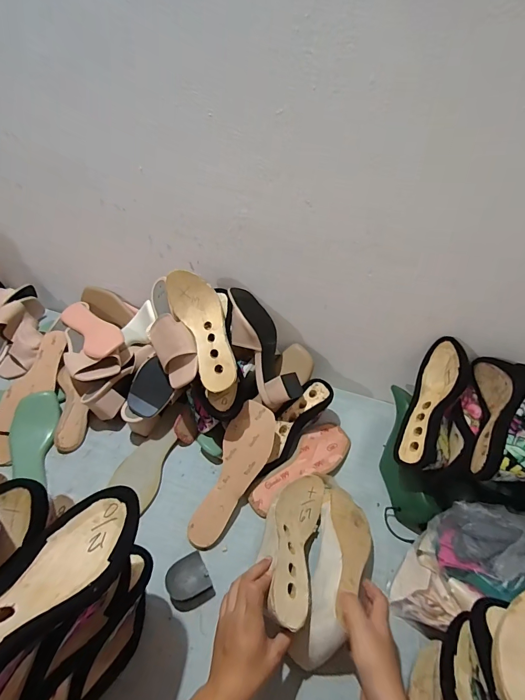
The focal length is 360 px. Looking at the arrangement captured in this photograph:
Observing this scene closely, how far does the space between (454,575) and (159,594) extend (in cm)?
40.4

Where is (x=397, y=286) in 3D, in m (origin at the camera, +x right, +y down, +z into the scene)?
(0.236, -0.112, 0.624)

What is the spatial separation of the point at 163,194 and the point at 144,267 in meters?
0.161

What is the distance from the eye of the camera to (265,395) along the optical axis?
26.43 inches

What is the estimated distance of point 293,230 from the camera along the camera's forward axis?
1.999ft

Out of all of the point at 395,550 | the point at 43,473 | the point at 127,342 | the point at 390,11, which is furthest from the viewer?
the point at 127,342

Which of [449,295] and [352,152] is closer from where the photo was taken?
[352,152]

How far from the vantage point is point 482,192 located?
1.774ft

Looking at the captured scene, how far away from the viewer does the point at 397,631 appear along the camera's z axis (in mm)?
484

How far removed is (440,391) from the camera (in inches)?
24.14

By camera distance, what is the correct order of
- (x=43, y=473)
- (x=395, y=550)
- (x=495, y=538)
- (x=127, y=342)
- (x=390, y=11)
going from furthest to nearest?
1. (x=127, y=342)
2. (x=43, y=473)
3. (x=395, y=550)
4. (x=495, y=538)
5. (x=390, y=11)

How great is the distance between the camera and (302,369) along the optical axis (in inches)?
28.82

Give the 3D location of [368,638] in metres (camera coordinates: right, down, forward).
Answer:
(0.110, 0.298, 0.369)

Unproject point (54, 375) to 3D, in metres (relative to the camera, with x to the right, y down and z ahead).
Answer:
(-0.431, 0.053, 0.738)

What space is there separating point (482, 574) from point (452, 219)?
498mm

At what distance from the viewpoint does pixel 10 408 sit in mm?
685

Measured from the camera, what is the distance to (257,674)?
37.7 cm

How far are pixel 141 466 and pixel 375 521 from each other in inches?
16.36

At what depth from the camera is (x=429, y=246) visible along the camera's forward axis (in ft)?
1.904

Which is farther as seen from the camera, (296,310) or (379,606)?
(296,310)

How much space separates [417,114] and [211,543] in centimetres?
68.0

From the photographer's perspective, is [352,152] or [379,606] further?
[352,152]

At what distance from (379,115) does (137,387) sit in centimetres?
58.5
